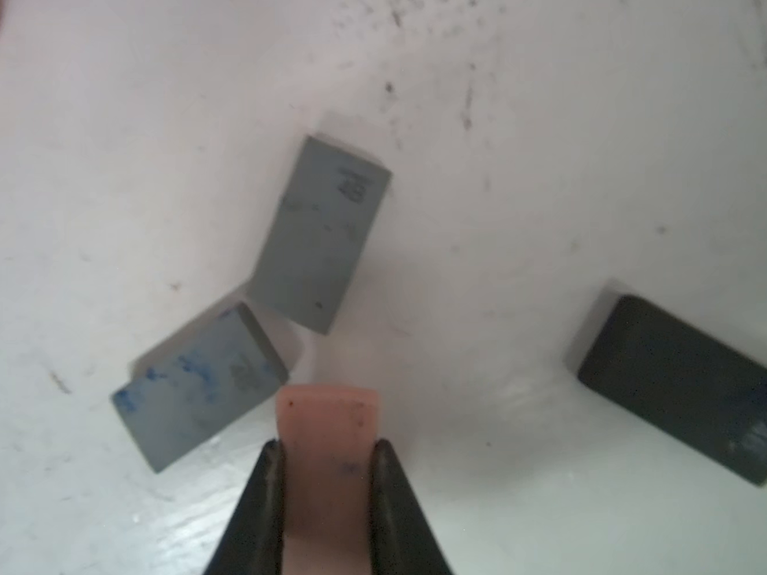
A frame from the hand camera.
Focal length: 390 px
Compared with 0.05 metres, is the blue-stained grey eraser located at (224, 371) wider? Return a boolean.
Answer:
False
In the photo, does the black rectangular eraser located at (671, 374) lie right or left of the blue-stained grey eraser located at (224, 371)?
Answer:
Right
